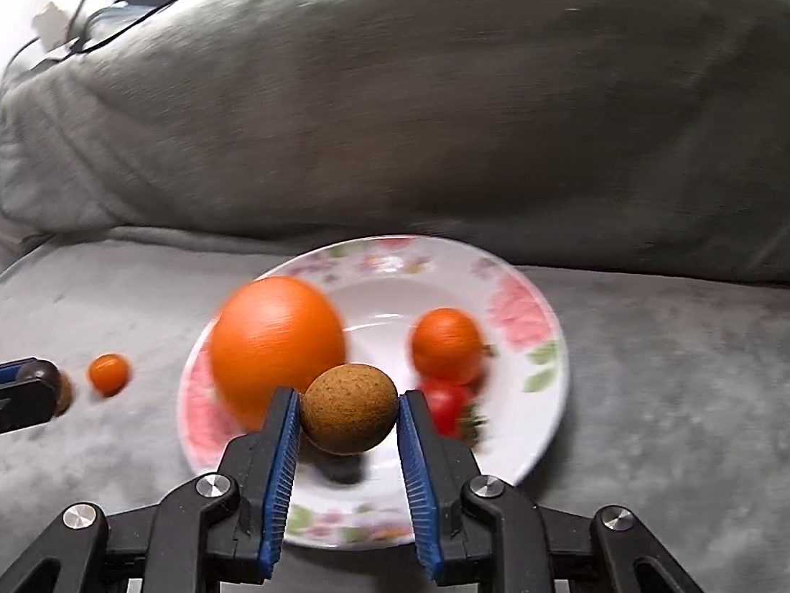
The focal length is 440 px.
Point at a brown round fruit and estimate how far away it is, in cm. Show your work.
Pixel: (350, 405)
Opposite edges: (301, 409), (397, 409)
Size in pixels = 397 - 301 = 96 px
Physical size: about 2.6 cm
Depth = focal length * physical size / size in pixels = 440 * 2.6 / 96 = 11.9 cm
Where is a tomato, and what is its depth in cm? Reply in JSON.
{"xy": [446, 399], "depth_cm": 16.7}
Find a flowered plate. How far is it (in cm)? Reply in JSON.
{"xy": [382, 282], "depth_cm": 25.2}
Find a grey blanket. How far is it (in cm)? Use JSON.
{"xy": [705, 453], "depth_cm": 13.9}
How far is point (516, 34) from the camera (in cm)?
17.9
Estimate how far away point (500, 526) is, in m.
0.067
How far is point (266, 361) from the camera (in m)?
0.168
